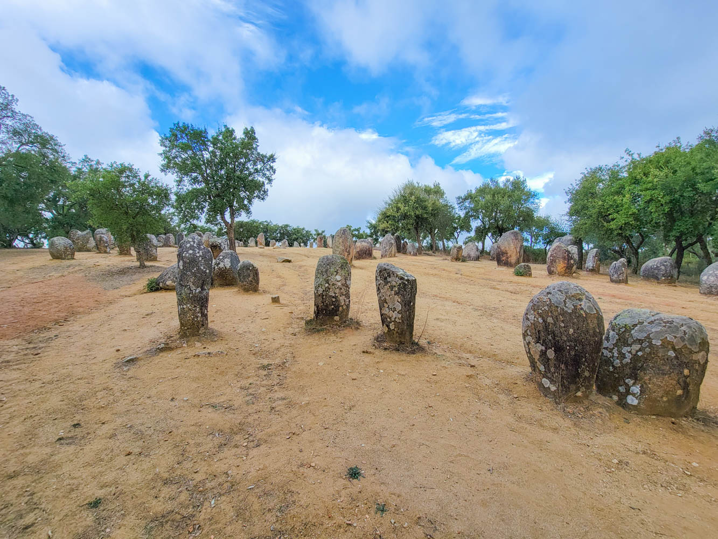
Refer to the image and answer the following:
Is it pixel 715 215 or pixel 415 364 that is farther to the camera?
pixel 715 215

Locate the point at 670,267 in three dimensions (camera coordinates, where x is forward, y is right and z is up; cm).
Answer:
(1518, 1587, 12)

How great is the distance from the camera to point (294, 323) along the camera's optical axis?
24.0 ft

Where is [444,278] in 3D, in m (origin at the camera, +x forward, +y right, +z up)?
(14.70, 4.19, -0.44)

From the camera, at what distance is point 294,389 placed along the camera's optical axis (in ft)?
14.3

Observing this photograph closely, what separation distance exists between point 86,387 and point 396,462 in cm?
448

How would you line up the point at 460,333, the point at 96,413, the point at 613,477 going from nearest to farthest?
the point at 613,477
the point at 96,413
the point at 460,333

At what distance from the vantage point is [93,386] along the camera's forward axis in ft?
14.1

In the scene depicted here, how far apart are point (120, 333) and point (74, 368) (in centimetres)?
188

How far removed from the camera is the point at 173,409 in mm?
3748

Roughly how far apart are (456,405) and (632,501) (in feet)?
5.71

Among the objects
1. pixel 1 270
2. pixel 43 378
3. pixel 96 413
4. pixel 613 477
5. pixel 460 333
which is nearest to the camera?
pixel 613 477

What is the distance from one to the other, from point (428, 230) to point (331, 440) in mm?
33166

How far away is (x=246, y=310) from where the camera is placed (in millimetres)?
8320

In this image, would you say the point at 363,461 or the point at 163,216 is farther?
the point at 163,216

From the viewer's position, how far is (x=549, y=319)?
3904 millimetres

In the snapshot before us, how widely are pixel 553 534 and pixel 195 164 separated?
24.2m

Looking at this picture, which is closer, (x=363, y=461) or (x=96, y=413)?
(x=363, y=461)

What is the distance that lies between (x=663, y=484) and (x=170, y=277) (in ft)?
41.6

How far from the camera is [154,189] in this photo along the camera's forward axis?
14.2m

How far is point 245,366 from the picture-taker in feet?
16.7

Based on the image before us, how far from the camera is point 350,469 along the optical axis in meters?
2.75

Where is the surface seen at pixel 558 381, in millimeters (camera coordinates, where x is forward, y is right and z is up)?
(3869, 2585, -1449)
